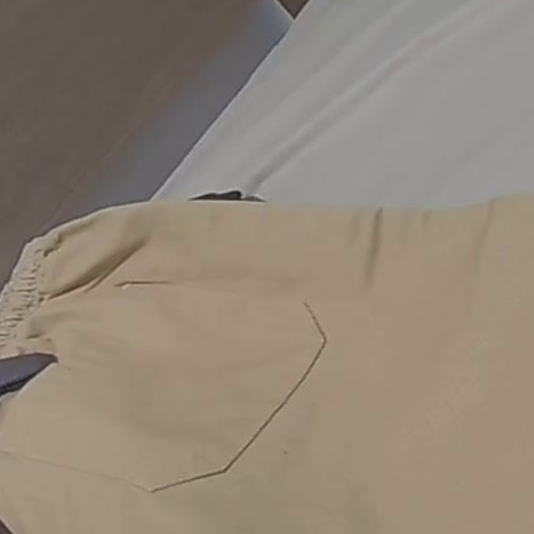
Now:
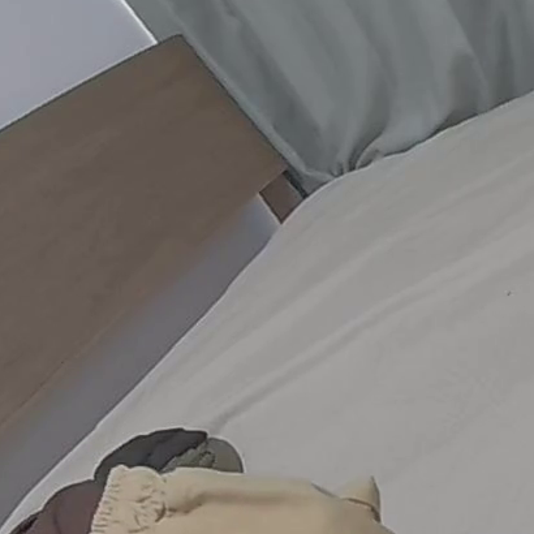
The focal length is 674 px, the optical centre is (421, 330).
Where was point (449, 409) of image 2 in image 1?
[500, 110]
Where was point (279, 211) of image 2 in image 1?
[292, 5]
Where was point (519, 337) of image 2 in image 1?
out of view
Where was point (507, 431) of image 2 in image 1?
out of view
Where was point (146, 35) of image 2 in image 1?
out of view
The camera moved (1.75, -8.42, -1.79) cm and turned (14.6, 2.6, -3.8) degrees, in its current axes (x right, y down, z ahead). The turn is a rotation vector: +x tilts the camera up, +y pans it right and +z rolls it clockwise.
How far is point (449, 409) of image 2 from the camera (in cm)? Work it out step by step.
Same point in image 1: (500, 110)
Lens distortion: too large to triangulate
Depth by eye ≈ 47.5 cm
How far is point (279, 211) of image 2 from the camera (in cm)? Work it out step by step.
Same point in image 1: (292, 5)
Lens distortion: too large to triangulate
Depth by eye ≈ 146.1 cm
